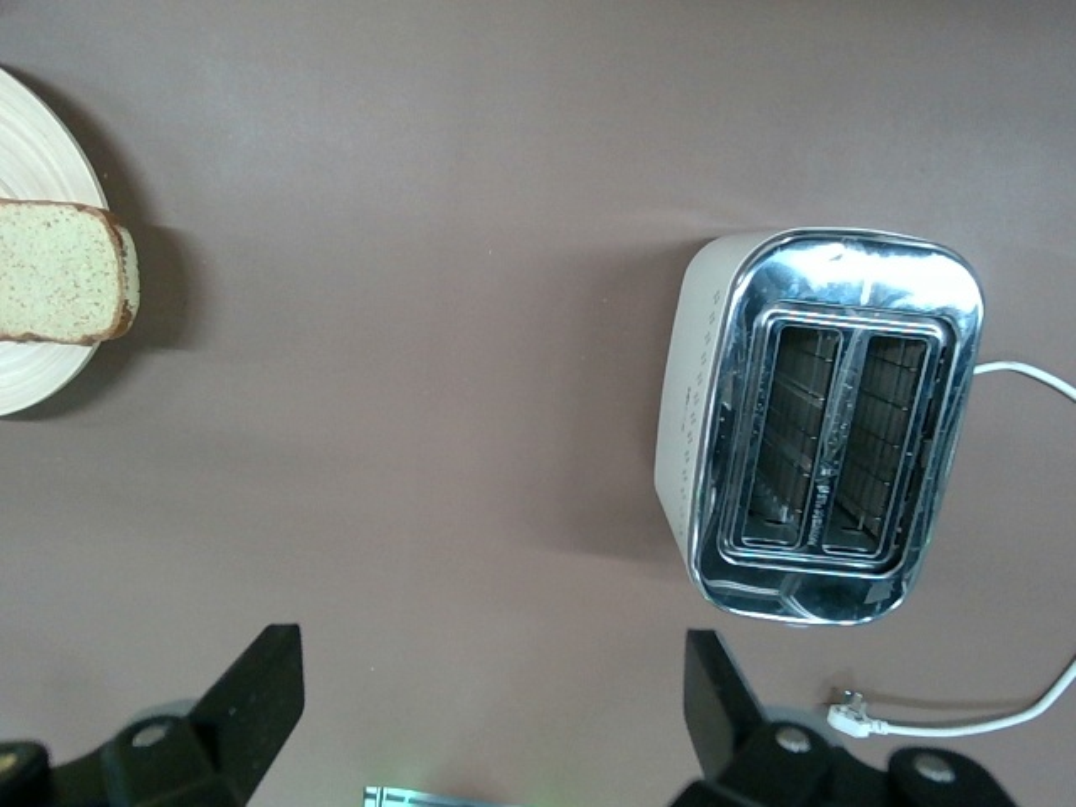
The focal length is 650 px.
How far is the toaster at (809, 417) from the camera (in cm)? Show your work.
Actual span: about 24.8 cm
Edges: (769, 617), (847, 230)
Span in the image = sqrt((847 - 769)^2 + (617 - 230)^2) = 395 px
Distance = focal length * actual span / span in the image = 650 * 24.8 / 395 = 40.8 cm
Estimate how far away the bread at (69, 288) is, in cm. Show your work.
Actual span: about 10.9 cm
Edges: (69, 204), (69, 343)
Span in the image = 343 - 204 = 139 px
Distance = focal length * actual span / span in the image = 650 * 10.9 / 139 = 51.0 cm
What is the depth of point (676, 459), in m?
0.480
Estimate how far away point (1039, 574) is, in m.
0.610
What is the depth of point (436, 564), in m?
0.622
